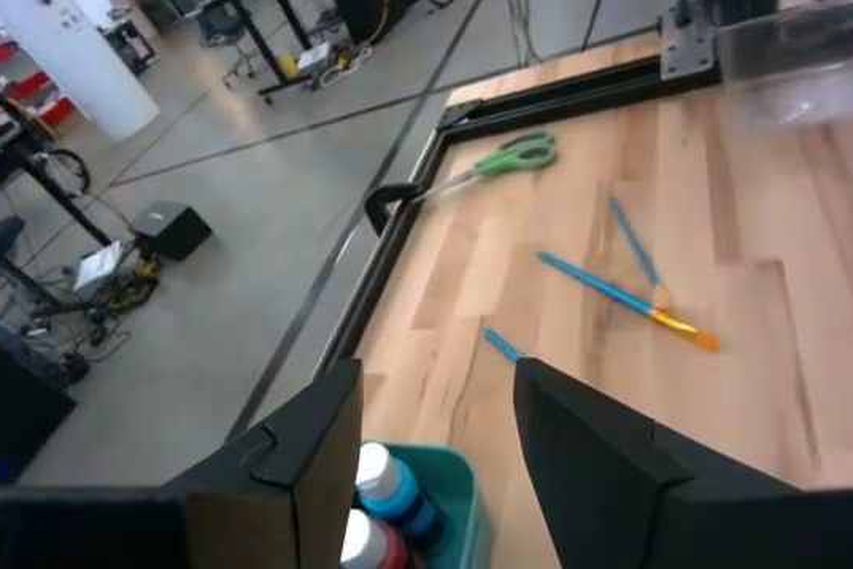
Which way, and how far, should the hand shift sideways to be centered on the brush at (683, 329)? I need it in centimeters. -> 20.3 centimetres to the right.
Approach-axis distance from fingertips to the brush at (683, 329), please. I need it in centimeters. -> Around 24.8 centimetres.
